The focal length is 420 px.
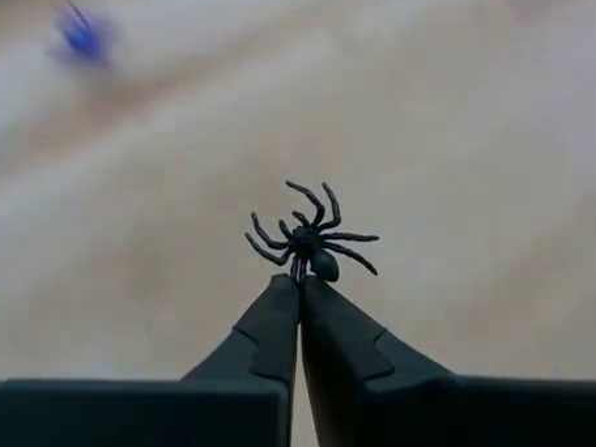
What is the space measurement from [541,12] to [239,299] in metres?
0.214

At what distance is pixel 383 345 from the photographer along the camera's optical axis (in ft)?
0.230

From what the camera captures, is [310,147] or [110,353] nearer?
[110,353]

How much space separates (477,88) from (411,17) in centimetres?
4.9

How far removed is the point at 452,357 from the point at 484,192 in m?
0.080

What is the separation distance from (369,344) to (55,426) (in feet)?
0.160

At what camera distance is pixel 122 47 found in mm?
187

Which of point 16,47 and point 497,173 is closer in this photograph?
point 16,47

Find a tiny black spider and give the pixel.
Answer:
[310, 238]

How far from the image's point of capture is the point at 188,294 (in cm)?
18.0

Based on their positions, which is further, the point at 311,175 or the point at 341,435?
the point at 311,175

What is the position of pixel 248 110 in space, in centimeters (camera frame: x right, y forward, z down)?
(-2.3, 19.5, -5.2)

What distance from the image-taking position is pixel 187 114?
0.622 feet

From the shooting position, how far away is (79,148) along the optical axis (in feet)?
0.585

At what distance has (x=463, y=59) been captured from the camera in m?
0.219

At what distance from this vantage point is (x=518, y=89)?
8.77 inches

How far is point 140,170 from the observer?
182mm

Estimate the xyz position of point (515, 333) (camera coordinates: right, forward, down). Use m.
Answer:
(0.102, 0.207, 0.052)
